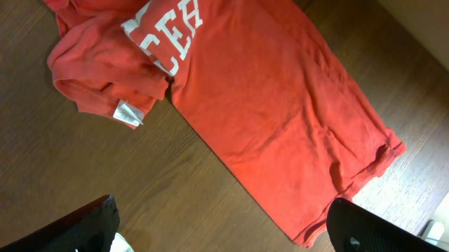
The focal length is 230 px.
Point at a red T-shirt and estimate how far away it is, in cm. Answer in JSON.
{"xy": [269, 98], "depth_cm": 33.8}
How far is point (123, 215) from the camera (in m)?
0.319
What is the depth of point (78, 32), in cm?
28.8
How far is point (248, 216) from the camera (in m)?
0.341
